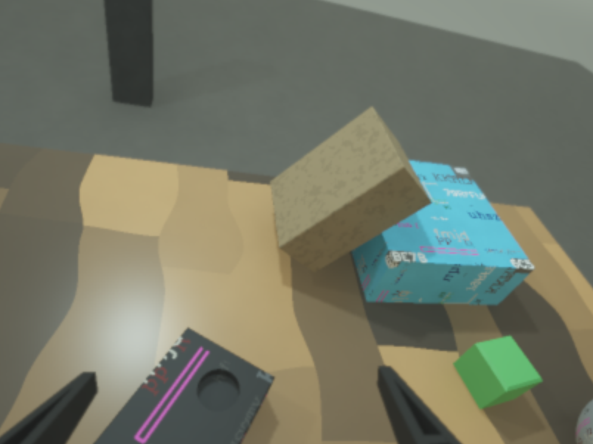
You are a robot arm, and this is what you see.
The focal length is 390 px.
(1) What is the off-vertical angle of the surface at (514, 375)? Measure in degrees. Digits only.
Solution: 90
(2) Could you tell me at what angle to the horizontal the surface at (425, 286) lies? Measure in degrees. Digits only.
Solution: 90
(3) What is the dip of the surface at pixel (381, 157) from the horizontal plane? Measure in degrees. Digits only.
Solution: 53
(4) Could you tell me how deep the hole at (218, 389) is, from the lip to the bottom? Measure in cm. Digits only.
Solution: 0.5
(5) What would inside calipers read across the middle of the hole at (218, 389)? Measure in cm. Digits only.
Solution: 1.6
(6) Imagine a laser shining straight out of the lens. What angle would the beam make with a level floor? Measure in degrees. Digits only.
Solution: 42
